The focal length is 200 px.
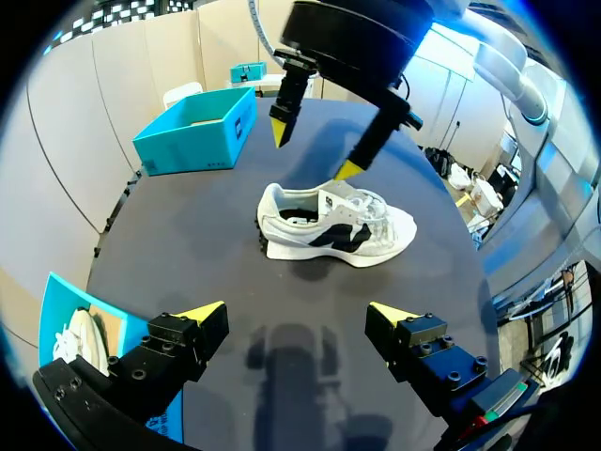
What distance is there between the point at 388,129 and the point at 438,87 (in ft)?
7.882

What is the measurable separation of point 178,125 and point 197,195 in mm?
426

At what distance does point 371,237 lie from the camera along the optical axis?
30.2 cm

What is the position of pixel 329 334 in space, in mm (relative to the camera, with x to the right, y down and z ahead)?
(46, 157, 267)

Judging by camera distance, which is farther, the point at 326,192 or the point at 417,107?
the point at 417,107

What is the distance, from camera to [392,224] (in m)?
0.295

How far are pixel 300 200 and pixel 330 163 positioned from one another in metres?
0.239

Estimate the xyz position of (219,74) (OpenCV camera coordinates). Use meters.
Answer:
(-1.042, -2.049, 1.856)

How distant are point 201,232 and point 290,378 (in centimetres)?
31.0

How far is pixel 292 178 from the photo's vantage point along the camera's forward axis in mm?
465

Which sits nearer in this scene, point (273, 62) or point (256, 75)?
point (256, 75)

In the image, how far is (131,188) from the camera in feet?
4.885

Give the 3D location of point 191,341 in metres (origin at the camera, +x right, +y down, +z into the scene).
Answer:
(-0.044, 0.045, 0.063)

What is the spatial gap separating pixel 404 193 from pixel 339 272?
0.970ft

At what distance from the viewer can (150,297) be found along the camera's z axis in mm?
276

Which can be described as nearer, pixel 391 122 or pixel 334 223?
pixel 391 122

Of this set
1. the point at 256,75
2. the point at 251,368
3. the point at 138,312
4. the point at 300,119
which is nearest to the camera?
the point at 251,368

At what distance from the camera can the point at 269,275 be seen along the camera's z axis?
32.2 centimetres

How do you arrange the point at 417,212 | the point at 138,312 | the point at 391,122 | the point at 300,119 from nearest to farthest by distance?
1. the point at 391,122
2. the point at 138,312
3. the point at 417,212
4. the point at 300,119

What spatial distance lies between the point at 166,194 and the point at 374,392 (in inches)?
23.93

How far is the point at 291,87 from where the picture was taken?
0.476 ft

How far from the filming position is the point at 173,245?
1.130 ft

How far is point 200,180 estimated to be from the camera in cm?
45.8
